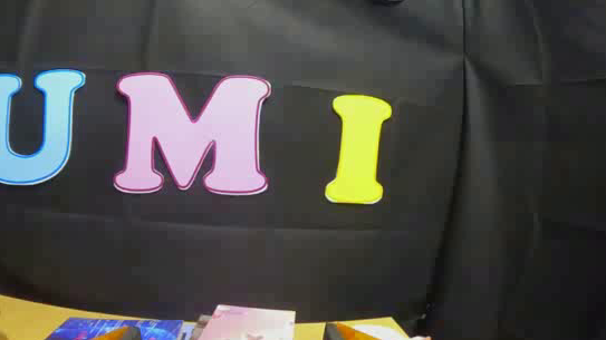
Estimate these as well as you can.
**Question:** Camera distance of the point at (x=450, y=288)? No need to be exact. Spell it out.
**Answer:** nine hundred ninety-four millimetres

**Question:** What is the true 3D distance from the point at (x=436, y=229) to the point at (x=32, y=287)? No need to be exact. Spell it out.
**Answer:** one thousand one hundred thirty-four millimetres

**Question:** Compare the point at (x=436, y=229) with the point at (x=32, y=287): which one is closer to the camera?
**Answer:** the point at (x=32, y=287)

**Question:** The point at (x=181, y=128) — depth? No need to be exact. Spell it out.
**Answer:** eight hundred five millimetres

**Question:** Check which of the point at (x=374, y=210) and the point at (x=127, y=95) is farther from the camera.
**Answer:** the point at (x=374, y=210)

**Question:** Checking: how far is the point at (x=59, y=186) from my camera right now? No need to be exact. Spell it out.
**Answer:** seven hundred forty-one millimetres

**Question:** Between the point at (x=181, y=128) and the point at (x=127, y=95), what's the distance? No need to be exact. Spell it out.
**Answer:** one hundred sixty-two millimetres

